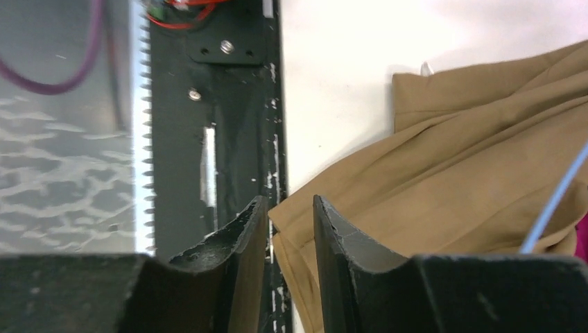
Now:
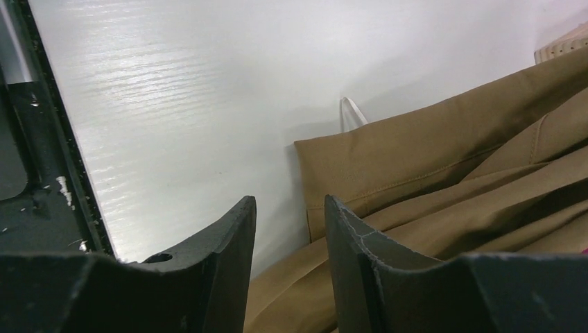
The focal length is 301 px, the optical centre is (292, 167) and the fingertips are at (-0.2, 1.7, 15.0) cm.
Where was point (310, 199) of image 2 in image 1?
[398, 107]
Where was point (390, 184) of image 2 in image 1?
[449, 106]
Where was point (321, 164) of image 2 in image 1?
[408, 89]
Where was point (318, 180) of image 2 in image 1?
[405, 97]
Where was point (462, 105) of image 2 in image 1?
[501, 69]
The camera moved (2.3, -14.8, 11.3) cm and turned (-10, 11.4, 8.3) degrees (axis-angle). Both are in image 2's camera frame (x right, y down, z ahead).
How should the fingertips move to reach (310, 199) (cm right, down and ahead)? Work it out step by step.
Match in image 1: (398, 107)
Lens distortion: small
With the camera's turn undone = (398, 107) rotated by (10, -11.4, -8.3) degrees = (325, 43)
Disparity in y = 43 - 199 = -156 px
Pixels from centre = 43 - 167 = -124 px
Depth = (focal length × move down - pixels from centre × move ahead) / disparity = (301 × (-14.8) - (-124) × 11.3) / (-156) = (-4454.8 - (-1401.2)) / (-156) = -3053.6 / (-156) = 19.6 cm
Right of the camera = (x - centre x) × depth / focal length = (310 - 292) × 19.6 / 301 = 1.2 cm
Down from the camera = (y - centre y) × depth / focal length = (199 - 167) × 19.6 / 301 = 2.1 cm
From the fingertips = (right, down, depth) - fingertips = (1.2, 2.1, 19.6) - (-0.2, 1.7, 15.0) = (1.4, 0.4, 4.6) cm
Between the fingers? no
